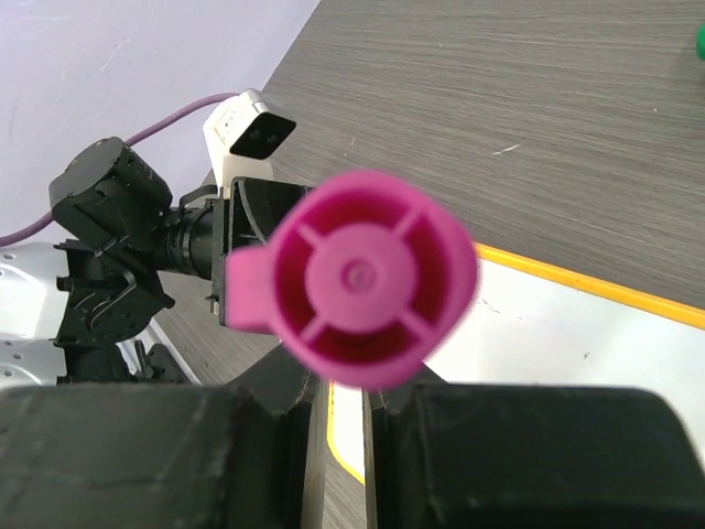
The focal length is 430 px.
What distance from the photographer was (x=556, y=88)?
0.38m

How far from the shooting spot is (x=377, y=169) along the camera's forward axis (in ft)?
1.54

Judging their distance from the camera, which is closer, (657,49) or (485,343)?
(485,343)

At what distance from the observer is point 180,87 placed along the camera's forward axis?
63.9cm

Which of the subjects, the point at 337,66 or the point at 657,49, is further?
the point at 337,66

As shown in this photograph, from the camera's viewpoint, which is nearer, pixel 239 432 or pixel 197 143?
pixel 239 432

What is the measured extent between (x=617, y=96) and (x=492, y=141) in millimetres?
103

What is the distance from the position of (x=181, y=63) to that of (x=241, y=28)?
0.11 meters

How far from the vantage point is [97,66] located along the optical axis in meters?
0.56

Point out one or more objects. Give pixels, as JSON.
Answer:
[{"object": "pink marker", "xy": [364, 276]}]

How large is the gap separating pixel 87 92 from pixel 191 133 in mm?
147

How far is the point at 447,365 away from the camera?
241 millimetres

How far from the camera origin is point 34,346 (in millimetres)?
363

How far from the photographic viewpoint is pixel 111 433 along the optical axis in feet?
0.10

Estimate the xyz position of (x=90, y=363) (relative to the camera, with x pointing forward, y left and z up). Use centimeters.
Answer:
(39.6, 24.4, -9.2)

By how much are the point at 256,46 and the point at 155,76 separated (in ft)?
0.55

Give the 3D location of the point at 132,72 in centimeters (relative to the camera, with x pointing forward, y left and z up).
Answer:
(59.3, 30.7, 26.6)

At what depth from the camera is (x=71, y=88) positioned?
0.56 meters
